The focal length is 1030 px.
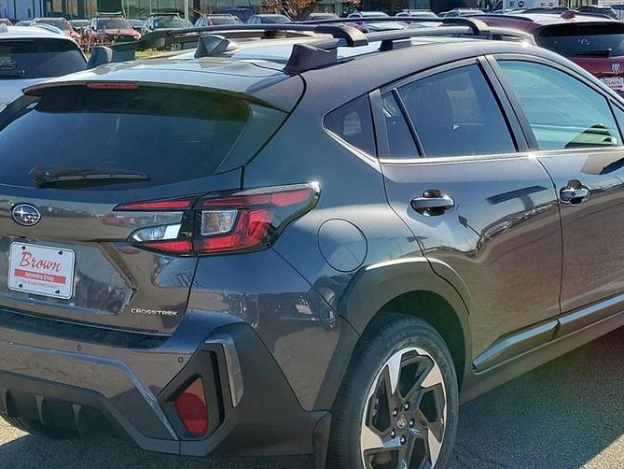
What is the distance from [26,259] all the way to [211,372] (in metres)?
0.81

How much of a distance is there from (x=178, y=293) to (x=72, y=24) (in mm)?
53517

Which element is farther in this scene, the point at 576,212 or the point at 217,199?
the point at 576,212

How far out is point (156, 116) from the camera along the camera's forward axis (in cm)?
354

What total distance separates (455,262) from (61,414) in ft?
4.82

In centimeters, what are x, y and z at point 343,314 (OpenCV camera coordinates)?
(10, 25, 327)

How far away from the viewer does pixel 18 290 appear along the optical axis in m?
3.46

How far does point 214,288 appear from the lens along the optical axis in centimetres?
312

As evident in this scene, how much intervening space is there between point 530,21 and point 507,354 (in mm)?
7922

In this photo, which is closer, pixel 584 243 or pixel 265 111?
pixel 265 111

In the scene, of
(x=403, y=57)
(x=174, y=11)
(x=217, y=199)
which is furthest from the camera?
(x=174, y=11)

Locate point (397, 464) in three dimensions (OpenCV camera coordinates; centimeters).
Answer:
(30, 81, 360)

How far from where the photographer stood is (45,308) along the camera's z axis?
11.1 ft

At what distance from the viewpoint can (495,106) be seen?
4289 mm

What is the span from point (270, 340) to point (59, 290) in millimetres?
743

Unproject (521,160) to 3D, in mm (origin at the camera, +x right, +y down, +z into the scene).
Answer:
(869, -307, 4239)

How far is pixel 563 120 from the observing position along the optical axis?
4741mm

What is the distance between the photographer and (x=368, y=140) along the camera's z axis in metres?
3.63

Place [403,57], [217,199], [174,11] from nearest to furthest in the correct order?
1. [217,199]
2. [403,57]
3. [174,11]

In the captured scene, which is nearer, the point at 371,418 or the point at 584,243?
the point at 371,418

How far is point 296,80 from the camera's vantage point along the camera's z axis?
11.7 feet

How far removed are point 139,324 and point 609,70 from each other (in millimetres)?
9190

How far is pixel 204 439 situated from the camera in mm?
3134
